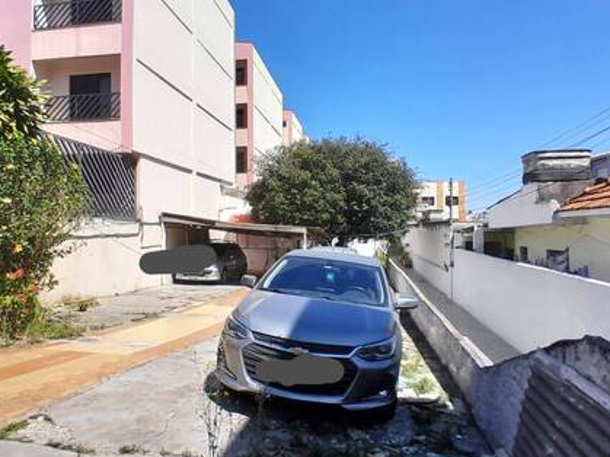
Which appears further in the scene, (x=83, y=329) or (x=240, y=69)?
(x=240, y=69)

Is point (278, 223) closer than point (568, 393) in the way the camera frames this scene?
No

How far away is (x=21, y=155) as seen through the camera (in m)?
7.91

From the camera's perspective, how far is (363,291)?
578cm

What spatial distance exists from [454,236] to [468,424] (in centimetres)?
1109

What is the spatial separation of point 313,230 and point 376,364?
733 inches

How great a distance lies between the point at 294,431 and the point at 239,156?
31.9m

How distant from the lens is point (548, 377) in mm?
3238

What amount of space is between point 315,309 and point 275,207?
1890 centimetres

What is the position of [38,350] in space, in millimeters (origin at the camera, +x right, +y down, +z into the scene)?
(-3786, 1724, 7120)

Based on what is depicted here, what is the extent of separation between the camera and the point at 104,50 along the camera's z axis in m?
17.2

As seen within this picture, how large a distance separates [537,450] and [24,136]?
9.09 metres

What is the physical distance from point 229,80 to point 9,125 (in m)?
21.4

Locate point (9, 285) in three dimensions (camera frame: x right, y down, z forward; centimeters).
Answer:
(-466, 90, 786)

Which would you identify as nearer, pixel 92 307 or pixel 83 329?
pixel 83 329

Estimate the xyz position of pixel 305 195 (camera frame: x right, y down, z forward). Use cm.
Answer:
(-4, -147, 2302)

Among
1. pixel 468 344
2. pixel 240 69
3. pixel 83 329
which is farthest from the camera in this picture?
pixel 240 69

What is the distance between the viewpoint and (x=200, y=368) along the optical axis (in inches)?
251

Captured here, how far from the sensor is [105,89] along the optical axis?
712 inches

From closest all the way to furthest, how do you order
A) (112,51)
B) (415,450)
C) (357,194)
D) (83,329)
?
(415,450)
(83,329)
(112,51)
(357,194)

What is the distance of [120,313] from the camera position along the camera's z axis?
11247 mm

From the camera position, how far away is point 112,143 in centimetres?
1689

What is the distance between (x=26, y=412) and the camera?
4.43 m
